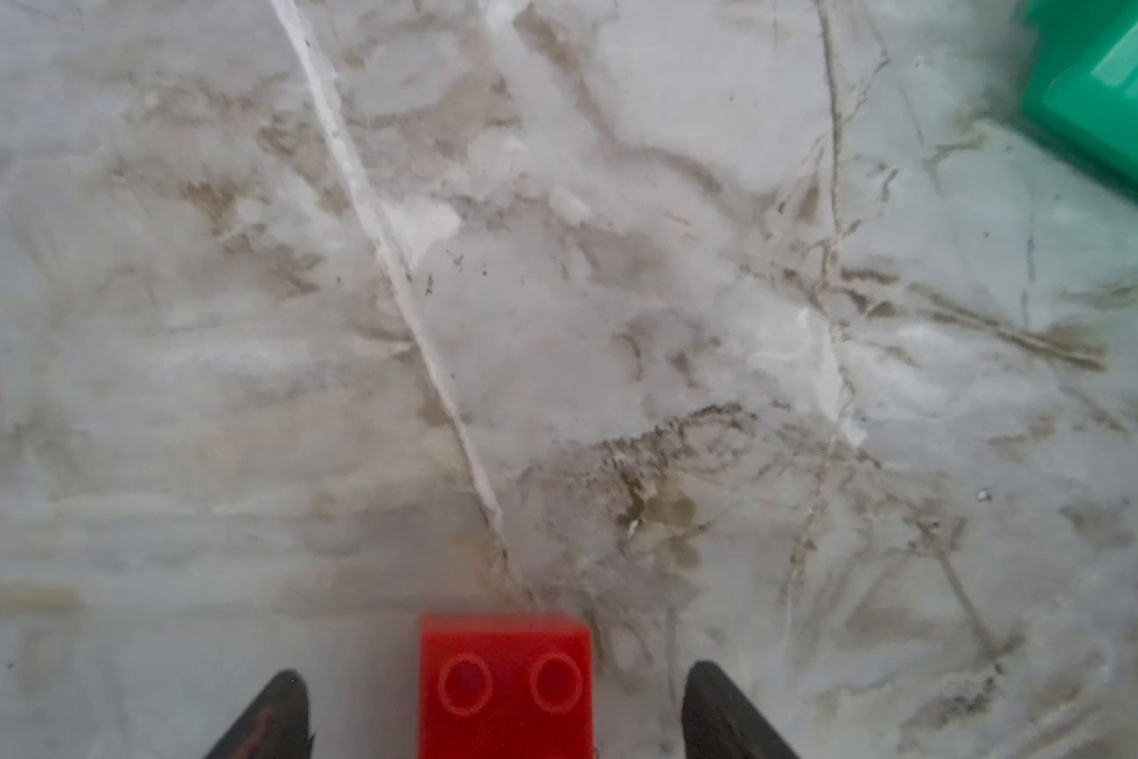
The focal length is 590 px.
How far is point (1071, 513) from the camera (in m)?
0.150
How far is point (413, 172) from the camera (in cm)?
14.5
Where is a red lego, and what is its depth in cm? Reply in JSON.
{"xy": [507, 666], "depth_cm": 10.6}
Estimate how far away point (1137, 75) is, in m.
0.135
